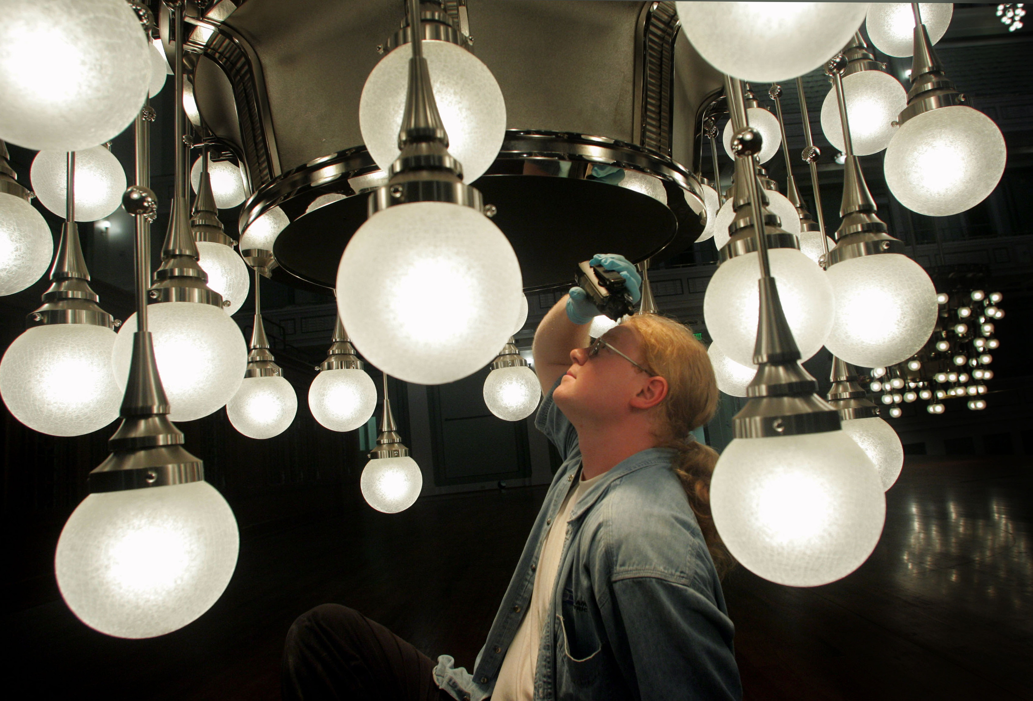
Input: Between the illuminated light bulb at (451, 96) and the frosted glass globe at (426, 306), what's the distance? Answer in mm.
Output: 364 millimetres
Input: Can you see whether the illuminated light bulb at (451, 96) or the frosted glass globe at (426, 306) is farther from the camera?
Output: the illuminated light bulb
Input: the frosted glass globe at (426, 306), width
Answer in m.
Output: 0.199 metres
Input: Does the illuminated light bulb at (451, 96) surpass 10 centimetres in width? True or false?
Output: true
